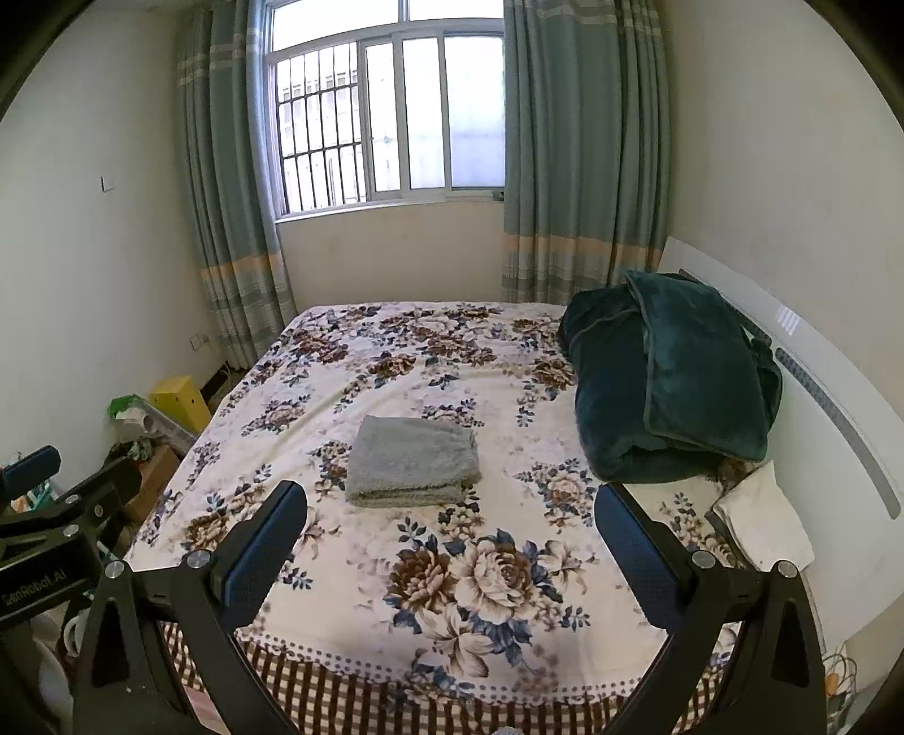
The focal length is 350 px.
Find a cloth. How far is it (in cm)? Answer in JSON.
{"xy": [403, 463], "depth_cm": 80.3}
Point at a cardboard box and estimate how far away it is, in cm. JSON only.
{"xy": [158, 470], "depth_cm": 115.8}
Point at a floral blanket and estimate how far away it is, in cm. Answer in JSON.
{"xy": [497, 598], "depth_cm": 59.1}
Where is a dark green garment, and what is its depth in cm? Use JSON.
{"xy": [676, 391], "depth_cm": 68.5}
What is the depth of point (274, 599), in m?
0.555
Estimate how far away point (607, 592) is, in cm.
56.3
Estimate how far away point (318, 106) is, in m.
1.466
